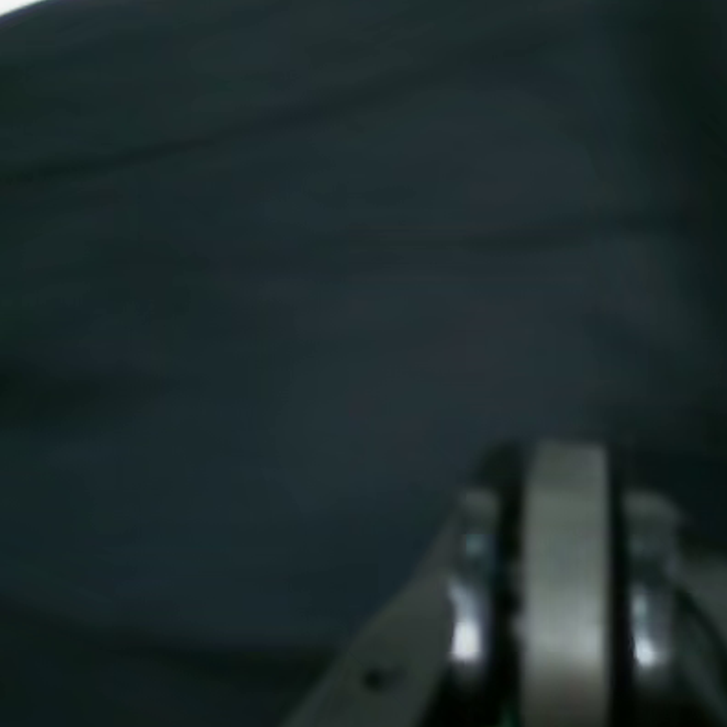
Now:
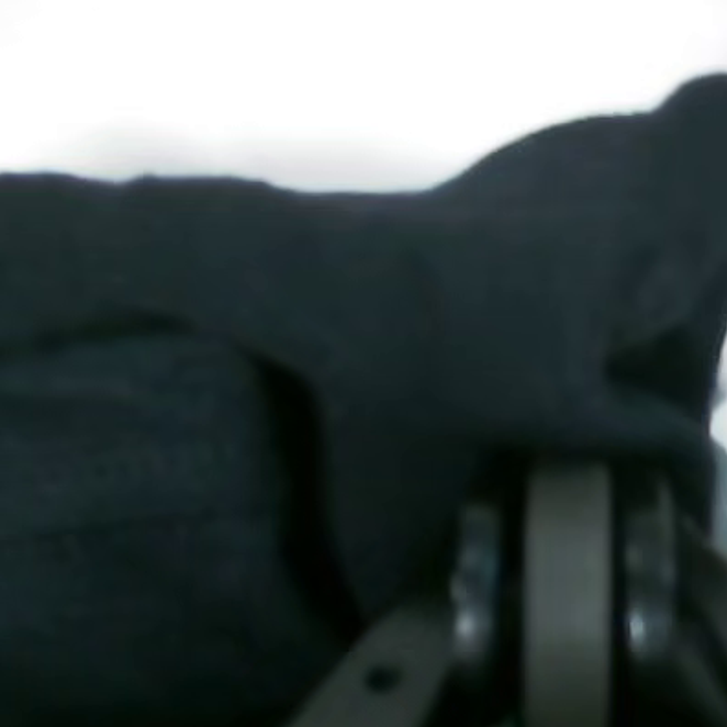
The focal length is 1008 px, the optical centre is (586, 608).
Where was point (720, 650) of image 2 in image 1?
on the gripper
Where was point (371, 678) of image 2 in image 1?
on the gripper
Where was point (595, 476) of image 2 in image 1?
on the gripper
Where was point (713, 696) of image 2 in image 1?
on the gripper
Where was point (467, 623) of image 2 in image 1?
on the gripper
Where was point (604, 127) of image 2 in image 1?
out of view
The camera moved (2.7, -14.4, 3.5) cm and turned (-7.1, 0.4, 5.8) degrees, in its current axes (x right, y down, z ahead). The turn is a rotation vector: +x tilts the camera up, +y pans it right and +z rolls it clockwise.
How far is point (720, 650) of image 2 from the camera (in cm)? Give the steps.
Same point in image 1: it moves with the camera, so can't triangulate
Depth ≈ 8.9 cm
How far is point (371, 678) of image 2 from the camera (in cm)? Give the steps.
Same point in image 1: it moves with the camera, so can't triangulate
Depth ≈ 8.7 cm
